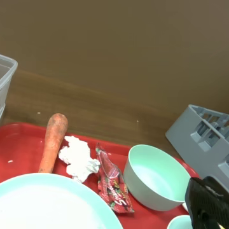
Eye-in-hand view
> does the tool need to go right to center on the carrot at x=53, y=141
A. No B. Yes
A. No
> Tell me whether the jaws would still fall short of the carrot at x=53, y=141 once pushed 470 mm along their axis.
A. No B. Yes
A. No
